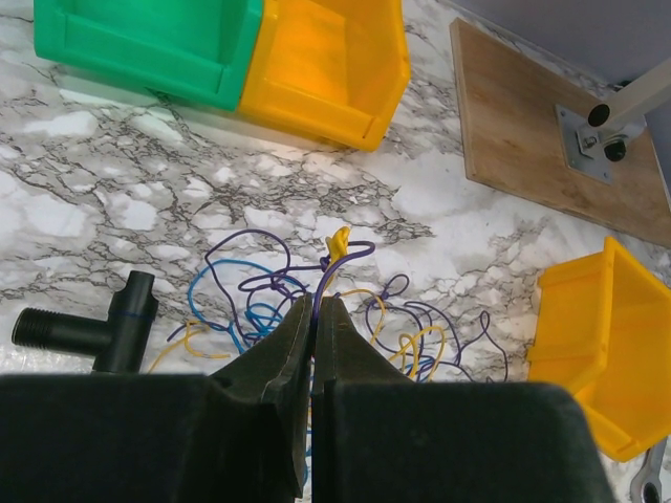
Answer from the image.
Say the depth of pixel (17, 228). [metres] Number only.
0.233
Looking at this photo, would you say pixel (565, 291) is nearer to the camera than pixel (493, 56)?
Yes.
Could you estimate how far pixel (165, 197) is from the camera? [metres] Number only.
0.280
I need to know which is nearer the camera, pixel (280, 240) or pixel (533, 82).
pixel (280, 240)
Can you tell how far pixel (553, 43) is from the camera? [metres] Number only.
0.619
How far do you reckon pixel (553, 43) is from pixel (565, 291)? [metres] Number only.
0.424
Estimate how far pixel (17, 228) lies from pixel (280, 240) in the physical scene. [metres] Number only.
0.162
